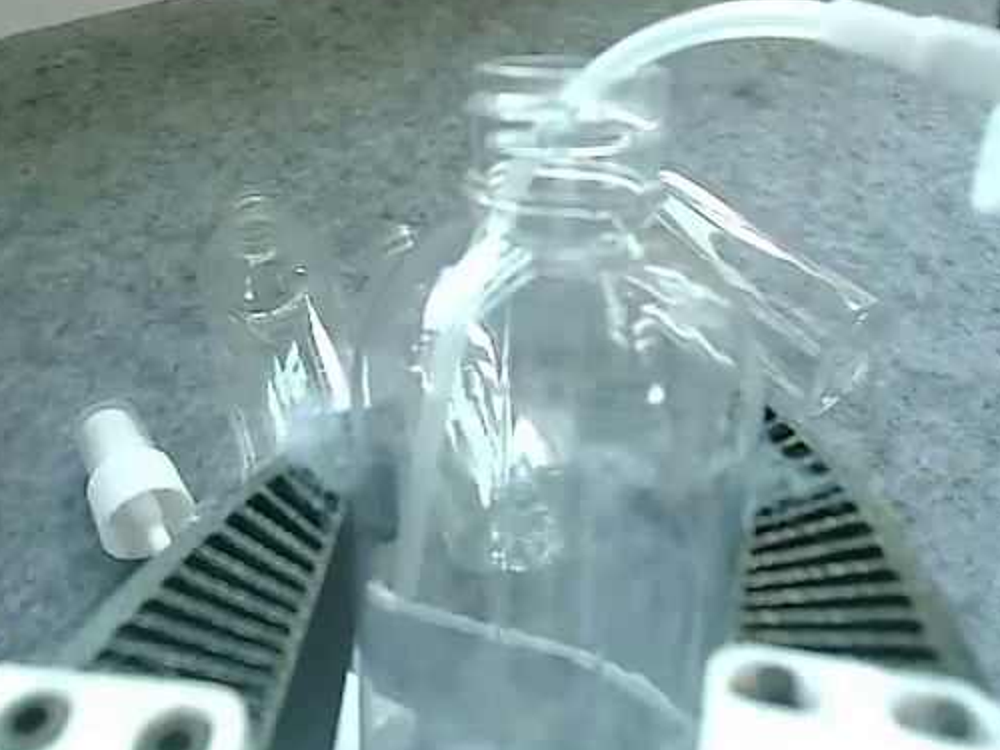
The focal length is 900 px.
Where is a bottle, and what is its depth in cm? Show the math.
Position in the image: (265, 273)
Endpoints: (215, 340), (336, 315)
Span in pixels = √((336 - 215)² + (340 - 315)²) = 124 px
Actual span ≈ 3.9 cm
Depth = focal length × actual span / span in pixels = 900 × 3.9 / 124 = 28.3 cm
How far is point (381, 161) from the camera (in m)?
0.356
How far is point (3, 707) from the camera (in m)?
0.071
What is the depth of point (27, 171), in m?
0.345
